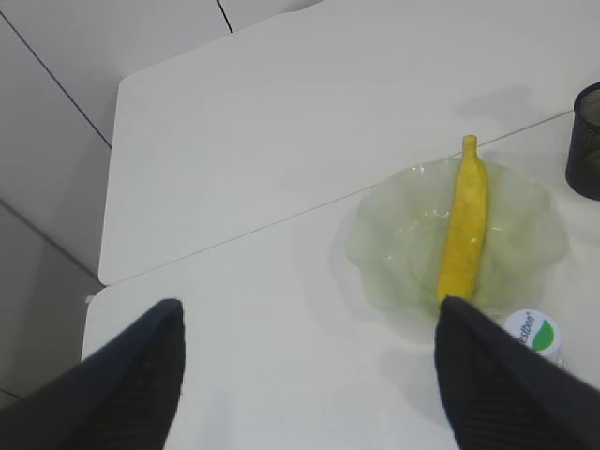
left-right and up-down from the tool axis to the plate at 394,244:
Right 10.7 centimeters, down 16.3 centimeters
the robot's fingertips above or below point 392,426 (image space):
Above
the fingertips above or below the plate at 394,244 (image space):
Below
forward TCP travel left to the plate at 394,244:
40.0 centimeters
